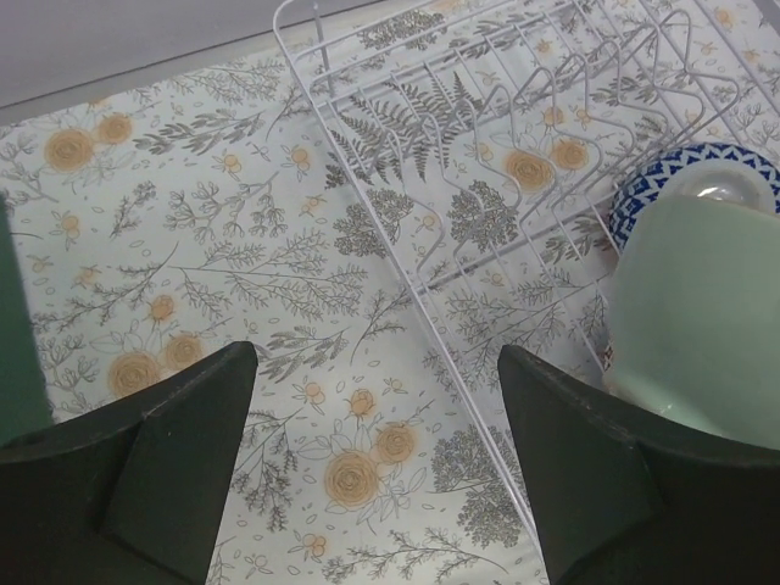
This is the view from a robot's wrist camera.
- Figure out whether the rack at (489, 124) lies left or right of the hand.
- Right.
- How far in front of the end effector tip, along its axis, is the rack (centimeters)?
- 29.9 centimetres.
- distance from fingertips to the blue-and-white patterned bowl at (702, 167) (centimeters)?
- 29.3 centimetres.
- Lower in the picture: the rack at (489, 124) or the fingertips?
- The fingertips.
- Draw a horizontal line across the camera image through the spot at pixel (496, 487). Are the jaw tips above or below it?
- Above.
